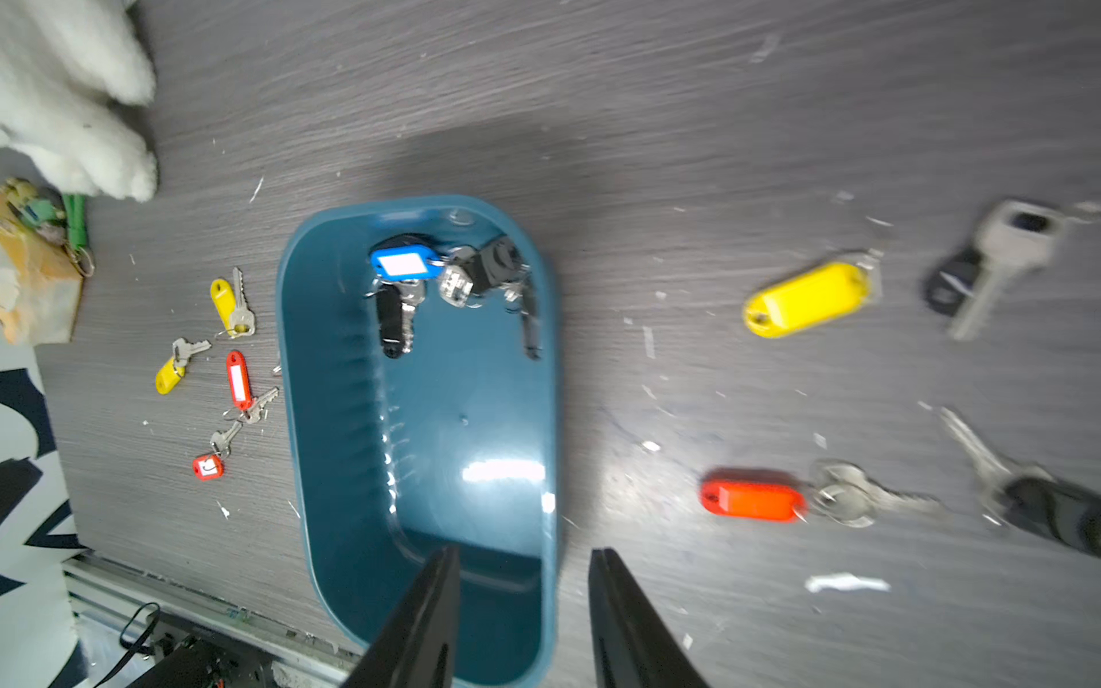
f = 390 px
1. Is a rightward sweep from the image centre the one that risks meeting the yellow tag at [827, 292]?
yes
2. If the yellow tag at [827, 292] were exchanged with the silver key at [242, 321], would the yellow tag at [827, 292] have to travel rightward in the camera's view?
no
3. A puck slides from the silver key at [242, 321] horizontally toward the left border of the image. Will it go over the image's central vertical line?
no
